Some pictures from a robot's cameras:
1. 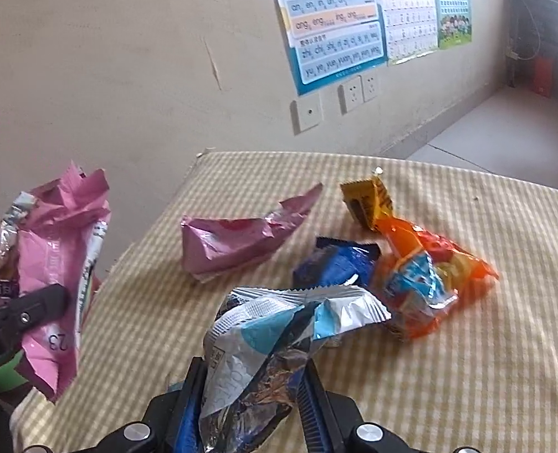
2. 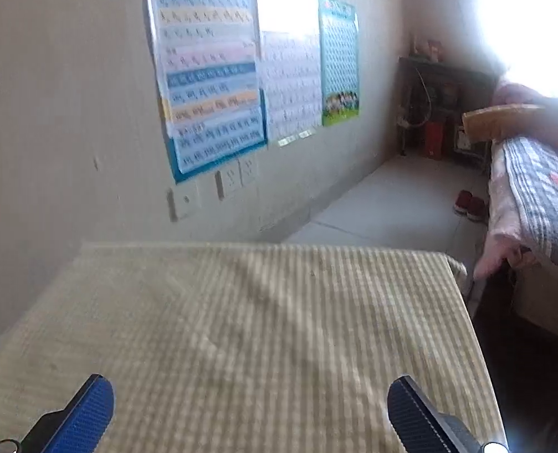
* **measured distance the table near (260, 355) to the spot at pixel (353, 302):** 12.0 centimetres
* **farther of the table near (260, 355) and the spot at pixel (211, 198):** the spot at pixel (211, 198)
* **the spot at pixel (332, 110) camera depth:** 145.6 centimetres
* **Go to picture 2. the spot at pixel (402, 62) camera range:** 215.6 centimetres
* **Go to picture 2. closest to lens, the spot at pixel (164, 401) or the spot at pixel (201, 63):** the spot at pixel (164, 401)
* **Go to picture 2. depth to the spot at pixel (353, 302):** 35.6 centimetres
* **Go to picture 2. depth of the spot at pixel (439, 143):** 226.8 centimetres
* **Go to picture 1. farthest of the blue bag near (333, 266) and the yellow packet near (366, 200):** the yellow packet
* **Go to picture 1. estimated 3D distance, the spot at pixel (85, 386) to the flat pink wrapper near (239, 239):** 19.3 centimetres
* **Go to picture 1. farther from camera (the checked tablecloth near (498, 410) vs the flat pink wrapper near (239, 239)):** the flat pink wrapper
